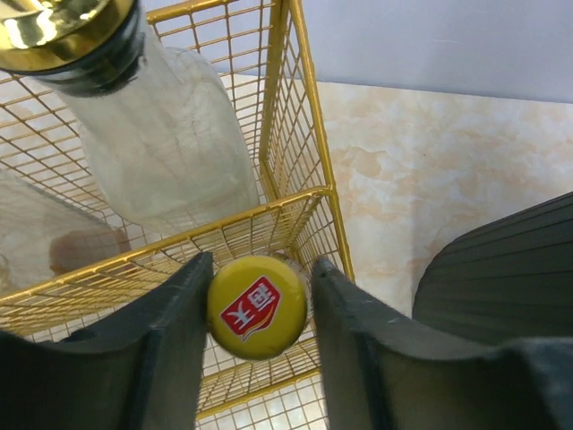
[request] In top-left-origin pixel coordinates, would checking whether the y of the yellow cap at pixel (258, 306) is below the y of the gold cap at pixel (52, 32) numerically return true?
[reply] No.
[request] Printed on a clear overhead transparency and flipped over, which side of the gold cap at pixel (52, 32) would the yellow cap at pixel (258, 306) show up on, left or right?
[reply] Left.
[request] Moving at the same steady speed straight from the camera, which could the gripper reach first, the yellow cap at pixel (258, 306) or the gold cap at pixel (52, 32)?
[reply] The gold cap.
[request] If the arm must approach the gold cap at pixel (52, 32) from the side without crossing over the yellow cap at pixel (258, 306) in the image, should it come from the left or right?
[reply] Left.
[request] If the photo is trimmed a little at a time from the top, which of the yellow cap at pixel (258, 306) or the gold cap at pixel (52, 32) gets cut off first?
[reply] The gold cap.
[request] With two side-by-side cameras at this spot, which would have the bigger pixel offset between views: the gold cap at pixel (52, 32) or the yellow cap at pixel (258, 306)?
[reply] The gold cap.
